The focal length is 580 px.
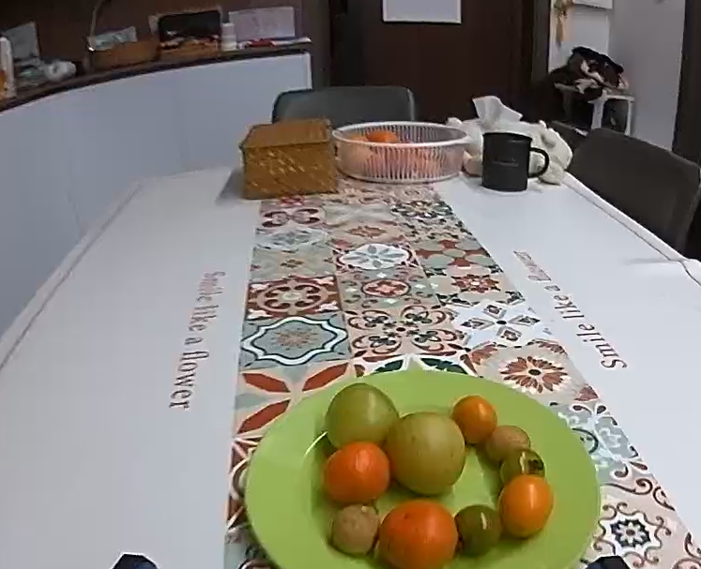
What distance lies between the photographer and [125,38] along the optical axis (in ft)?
6.475

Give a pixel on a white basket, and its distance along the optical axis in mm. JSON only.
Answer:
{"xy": [399, 149], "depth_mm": 980}

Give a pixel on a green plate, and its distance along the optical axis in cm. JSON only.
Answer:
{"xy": [298, 510], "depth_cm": 31.9}

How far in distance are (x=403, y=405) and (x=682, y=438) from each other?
22.0 cm

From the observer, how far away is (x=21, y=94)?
62.03 inches

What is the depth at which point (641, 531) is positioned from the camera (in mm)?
299

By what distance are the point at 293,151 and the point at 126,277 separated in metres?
0.369

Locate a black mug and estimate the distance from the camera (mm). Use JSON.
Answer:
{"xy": [507, 158], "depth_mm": 954}

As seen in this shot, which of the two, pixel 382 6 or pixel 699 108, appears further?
pixel 382 6

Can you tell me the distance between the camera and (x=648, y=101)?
1929 millimetres

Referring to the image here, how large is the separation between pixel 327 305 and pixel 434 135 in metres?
0.682

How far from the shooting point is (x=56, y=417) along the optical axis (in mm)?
436

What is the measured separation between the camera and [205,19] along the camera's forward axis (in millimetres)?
1971

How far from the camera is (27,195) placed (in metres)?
1.528

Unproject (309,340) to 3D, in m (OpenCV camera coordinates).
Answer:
(-0.038, 0.051, 0.525)

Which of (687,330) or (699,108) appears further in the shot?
(699,108)

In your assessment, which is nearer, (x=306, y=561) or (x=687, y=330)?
(x=306, y=561)

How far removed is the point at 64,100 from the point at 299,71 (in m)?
0.822

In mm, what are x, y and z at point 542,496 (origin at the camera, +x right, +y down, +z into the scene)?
(108, 115, 293)

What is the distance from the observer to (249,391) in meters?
0.455

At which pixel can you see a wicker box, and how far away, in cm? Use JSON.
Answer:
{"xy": [289, 156], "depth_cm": 94.2}
